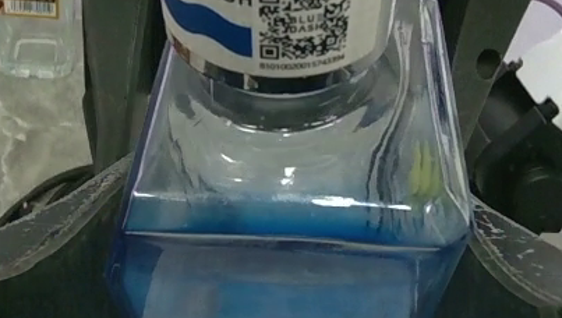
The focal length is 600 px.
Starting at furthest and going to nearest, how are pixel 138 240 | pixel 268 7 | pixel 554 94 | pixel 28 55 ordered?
1. pixel 28 55
2. pixel 554 94
3. pixel 138 240
4. pixel 268 7

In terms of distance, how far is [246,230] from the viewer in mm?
85

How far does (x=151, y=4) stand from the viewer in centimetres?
16.9

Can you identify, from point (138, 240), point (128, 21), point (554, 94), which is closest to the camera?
point (138, 240)

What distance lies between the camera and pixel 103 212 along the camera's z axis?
0.352 feet

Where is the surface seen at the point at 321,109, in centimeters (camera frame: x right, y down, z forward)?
(0.6, -0.7, 8.6)

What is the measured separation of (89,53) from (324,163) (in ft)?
0.352

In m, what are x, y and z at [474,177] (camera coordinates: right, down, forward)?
(0.124, 0.012, 0.382)

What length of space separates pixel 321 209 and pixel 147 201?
24mm

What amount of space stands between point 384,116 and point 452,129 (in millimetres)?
11

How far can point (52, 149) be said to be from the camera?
0.480 meters

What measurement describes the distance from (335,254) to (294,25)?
0.034 meters

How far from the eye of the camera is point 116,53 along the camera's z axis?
0.555 ft

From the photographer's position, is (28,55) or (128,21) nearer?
(128,21)

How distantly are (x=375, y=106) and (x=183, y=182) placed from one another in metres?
0.031

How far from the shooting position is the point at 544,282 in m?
0.074

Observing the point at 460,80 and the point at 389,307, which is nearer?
the point at 389,307

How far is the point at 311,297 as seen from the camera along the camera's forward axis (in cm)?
9.6

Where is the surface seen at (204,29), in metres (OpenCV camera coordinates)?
(-0.009, -0.016, 0.074)

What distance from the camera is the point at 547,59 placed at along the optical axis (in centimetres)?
36.0

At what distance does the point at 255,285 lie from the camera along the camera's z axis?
94 millimetres

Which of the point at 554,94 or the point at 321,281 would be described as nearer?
the point at 321,281

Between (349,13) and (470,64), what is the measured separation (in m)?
0.122
